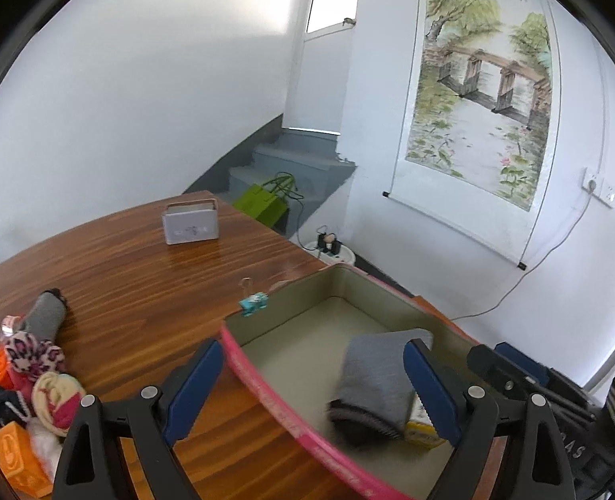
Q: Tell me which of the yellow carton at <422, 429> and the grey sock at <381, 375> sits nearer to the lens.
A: the yellow carton
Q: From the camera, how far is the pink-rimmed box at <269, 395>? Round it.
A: 15 cm
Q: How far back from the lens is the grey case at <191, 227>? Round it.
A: 42 cm
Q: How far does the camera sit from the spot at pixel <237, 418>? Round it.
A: 17 cm
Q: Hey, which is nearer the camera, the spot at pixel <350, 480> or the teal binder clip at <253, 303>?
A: the spot at pixel <350, 480>
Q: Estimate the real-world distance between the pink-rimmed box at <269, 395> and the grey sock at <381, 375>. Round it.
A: 9 cm
